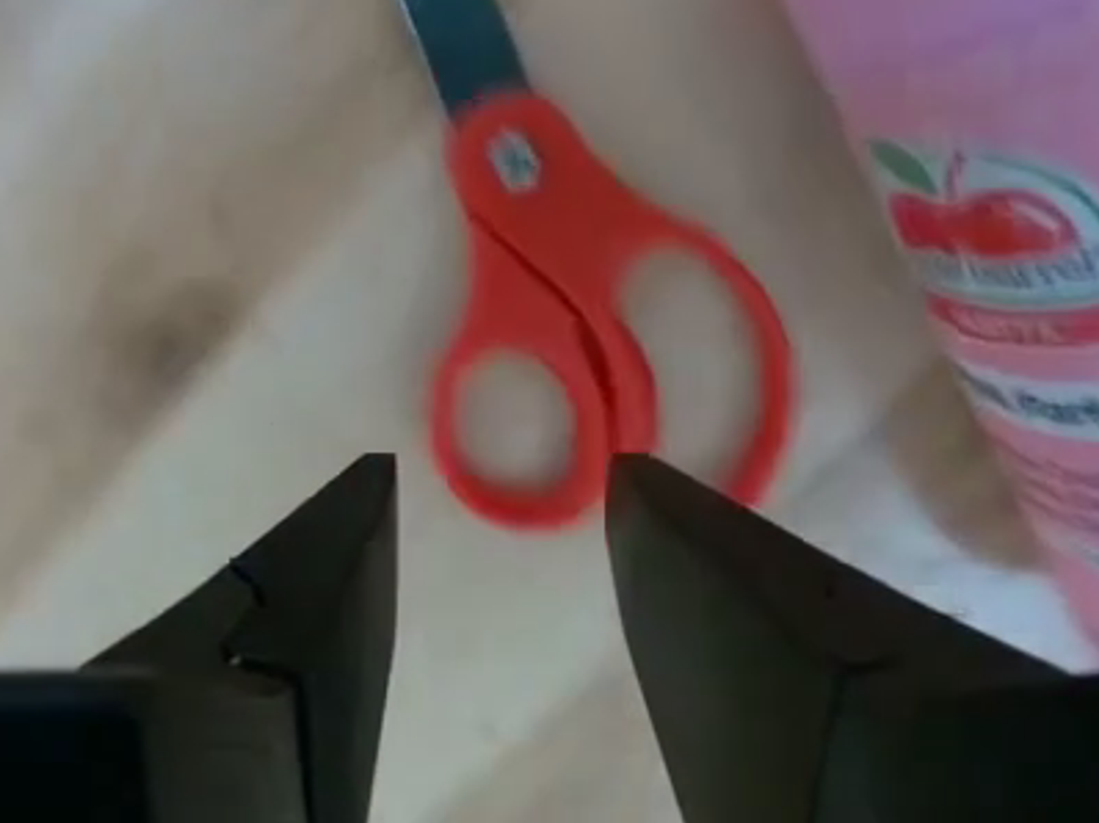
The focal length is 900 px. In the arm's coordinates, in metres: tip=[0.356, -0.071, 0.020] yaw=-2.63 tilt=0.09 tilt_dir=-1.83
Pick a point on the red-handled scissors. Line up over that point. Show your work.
Red-handled scissors: at (553, 332)
Going straight down, the gripper lands at: (486, 404)
Offset right in the picture ≈ 0.010 m
Offset up in the picture ≈ 0.012 m
Picture right, in the arm's axes = (cos(yaw), sin(yaw)) = (cos(-2.63), sin(-2.63)) = (-0.872, -0.490)
Picture up, in the arm's axes = (-sin(yaw), cos(yaw)) = (0.490, -0.872)
Move = offset right × picture right + offset up × picture up = 0.010 × (-0.872, -0.490) + 0.012 × (0.490, -0.872) = (-0.003, -0.015) m
Goal = tip + move = (0.356, -0.071) + (-0.003, -0.015) = (0.353, -0.086) m
Distance to move = √((-0.003)² + (-0.015)²) = 0.015 m
Lined up already (within 0.02 m)? 0.015 < 0.02, so yes
